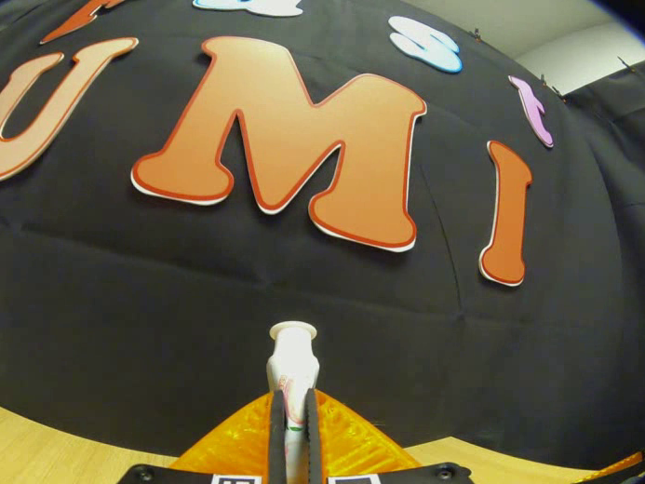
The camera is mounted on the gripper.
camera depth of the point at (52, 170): 264 mm
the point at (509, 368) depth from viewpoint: 519 mm
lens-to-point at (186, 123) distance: 339 mm
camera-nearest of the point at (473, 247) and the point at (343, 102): the point at (343, 102)
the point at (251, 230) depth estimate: 360 mm
